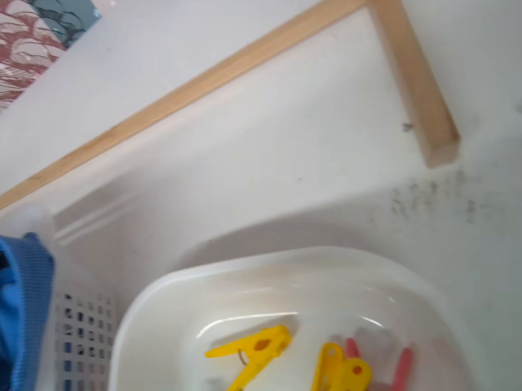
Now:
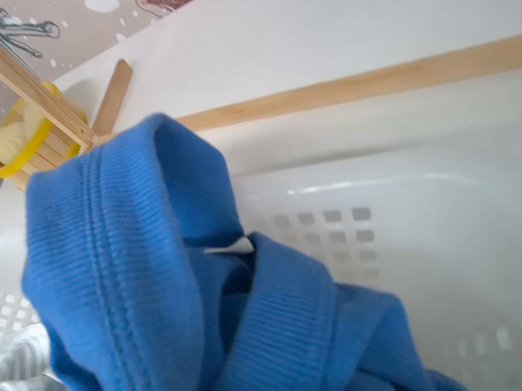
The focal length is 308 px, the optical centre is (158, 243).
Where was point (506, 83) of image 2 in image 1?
[148, 134]
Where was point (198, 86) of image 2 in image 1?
[24, 161]
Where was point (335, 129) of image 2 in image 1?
[87, 177]
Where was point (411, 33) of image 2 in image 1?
[117, 107]
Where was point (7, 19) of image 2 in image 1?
out of view
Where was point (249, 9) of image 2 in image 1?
[48, 99]
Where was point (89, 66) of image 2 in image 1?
out of view
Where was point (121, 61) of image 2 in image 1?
out of view
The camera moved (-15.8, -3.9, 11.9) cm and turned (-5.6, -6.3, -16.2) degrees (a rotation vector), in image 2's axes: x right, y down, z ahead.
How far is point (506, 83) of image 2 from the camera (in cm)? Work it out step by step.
Match in image 1: (148, 134)
Lens distortion: small, but non-square pixels can throw off triangulation
Depth by eye ≈ 19.1 cm
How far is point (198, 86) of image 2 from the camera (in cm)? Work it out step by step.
Match in image 1: (24, 161)
Lens distortion: small, but non-square pixels can throw off triangulation
Depth by eye ≈ 36.8 cm
